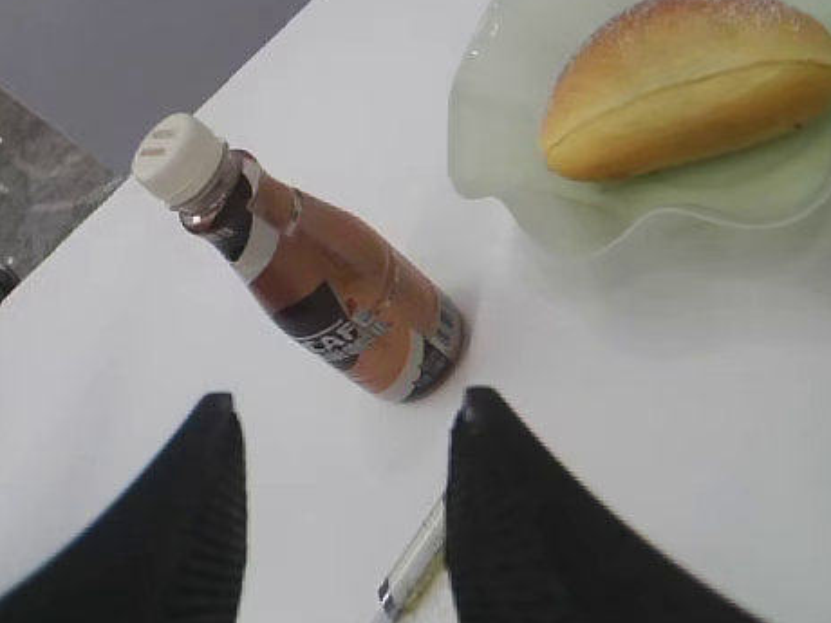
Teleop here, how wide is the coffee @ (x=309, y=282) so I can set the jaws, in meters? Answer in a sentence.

Edge to edge, the coffee @ (x=309, y=282) spans 0.048 m.

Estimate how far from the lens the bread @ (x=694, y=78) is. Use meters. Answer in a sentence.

From where the picture was taken, the bread @ (x=694, y=78) is about 0.324 m away.

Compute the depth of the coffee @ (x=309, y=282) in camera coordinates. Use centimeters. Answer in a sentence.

Measured from the camera, the coffee @ (x=309, y=282) is 34.6 cm away.

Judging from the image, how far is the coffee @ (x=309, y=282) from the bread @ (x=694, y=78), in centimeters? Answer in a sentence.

Taking depth into account, the coffee @ (x=309, y=282) and the bread @ (x=694, y=78) are 16.2 cm apart.

